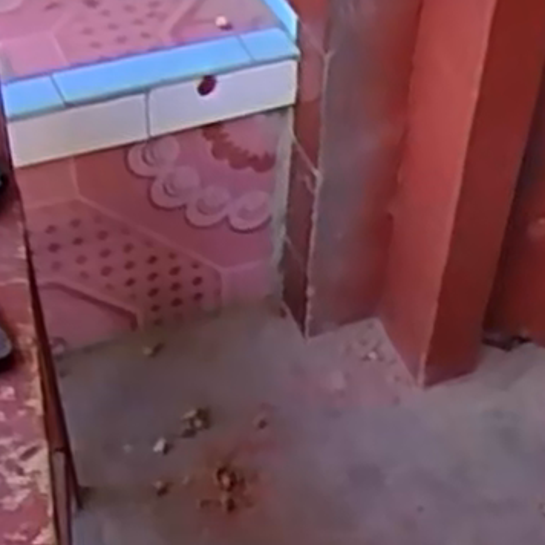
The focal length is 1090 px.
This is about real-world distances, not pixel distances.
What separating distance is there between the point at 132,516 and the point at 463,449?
1.249 ft

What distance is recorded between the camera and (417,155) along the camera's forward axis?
1203 millimetres

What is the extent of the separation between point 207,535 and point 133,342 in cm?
26.8

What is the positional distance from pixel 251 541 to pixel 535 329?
443mm

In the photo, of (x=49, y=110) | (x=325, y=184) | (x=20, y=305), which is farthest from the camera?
(x=325, y=184)

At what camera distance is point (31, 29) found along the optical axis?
3.833 feet

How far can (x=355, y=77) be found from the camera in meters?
1.091

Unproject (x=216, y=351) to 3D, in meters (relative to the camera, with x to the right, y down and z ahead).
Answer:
(-0.068, 0.096, 1.326)

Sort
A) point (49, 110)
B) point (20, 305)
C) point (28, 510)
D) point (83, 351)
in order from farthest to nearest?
point (83, 351), point (49, 110), point (20, 305), point (28, 510)

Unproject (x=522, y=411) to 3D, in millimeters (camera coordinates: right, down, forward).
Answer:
(294, 163, 1264)

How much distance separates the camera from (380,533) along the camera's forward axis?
114.5 centimetres

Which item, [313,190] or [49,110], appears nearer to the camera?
[49,110]

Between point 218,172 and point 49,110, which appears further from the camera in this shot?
point 218,172

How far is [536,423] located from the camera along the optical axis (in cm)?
124.9

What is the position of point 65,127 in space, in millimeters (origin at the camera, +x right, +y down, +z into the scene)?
(-203, -141, 1081)

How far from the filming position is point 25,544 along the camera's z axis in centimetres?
61.7

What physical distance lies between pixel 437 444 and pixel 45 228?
50.1cm

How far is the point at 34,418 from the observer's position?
0.678 m

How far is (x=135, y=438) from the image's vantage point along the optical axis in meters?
1.216

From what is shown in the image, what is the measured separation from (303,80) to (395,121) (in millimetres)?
111

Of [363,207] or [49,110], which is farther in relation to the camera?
[363,207]

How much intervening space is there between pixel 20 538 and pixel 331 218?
0.669 metres

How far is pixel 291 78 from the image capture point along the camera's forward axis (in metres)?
1.148
